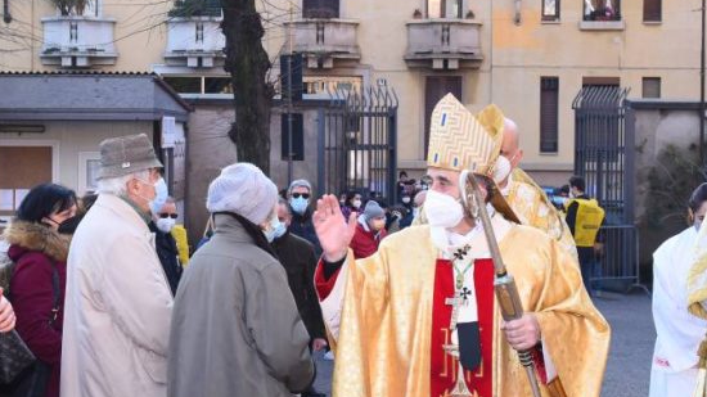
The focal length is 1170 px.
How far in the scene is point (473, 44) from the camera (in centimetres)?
2951

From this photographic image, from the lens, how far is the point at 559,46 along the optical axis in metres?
29.9

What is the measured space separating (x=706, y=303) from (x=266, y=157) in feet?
36.7

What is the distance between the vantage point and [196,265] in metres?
4.70

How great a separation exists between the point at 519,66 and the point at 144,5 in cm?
960

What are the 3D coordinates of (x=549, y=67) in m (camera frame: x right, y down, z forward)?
(4.95, -3.32, 29.90)

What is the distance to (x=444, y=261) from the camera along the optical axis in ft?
15.7

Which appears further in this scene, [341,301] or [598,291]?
[598,291]

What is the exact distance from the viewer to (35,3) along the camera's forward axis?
95.5 feet

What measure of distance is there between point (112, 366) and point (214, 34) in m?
24.6

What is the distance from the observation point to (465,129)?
4.76 metres

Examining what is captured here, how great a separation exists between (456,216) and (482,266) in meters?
0.25

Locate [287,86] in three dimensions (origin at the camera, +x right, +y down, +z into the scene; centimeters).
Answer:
(-92, -156, 1633)

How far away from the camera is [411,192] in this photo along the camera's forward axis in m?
21.5

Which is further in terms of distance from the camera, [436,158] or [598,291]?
[598,291]

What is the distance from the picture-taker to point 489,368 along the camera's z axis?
472cm

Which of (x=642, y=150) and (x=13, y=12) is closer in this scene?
(x=642, y=150)

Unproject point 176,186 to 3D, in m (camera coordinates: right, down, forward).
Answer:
(-3.31, -0.21, 21.85)

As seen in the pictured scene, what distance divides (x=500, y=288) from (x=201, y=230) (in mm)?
20181

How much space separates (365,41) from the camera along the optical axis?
97.8 ft

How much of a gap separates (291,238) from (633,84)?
22.5 meters

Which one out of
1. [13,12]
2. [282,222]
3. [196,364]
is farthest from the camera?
[13,12]

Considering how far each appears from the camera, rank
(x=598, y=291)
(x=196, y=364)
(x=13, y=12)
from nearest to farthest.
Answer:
(x=196, y=364) → (x=598, y=291) → (x=13, y=12)
